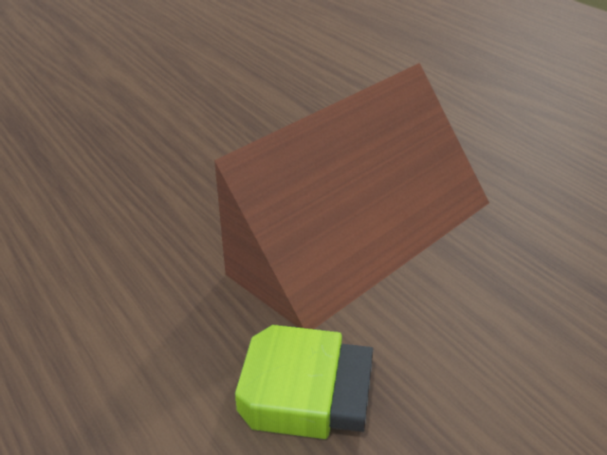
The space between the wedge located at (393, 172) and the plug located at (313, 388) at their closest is 1 cm.
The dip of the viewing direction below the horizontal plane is 37°.
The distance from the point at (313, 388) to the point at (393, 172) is 11 cm.
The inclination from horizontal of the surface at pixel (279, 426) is 90°.
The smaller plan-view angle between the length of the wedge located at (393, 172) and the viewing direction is 46°.
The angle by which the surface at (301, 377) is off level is 0°.
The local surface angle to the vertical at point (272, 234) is 41°.
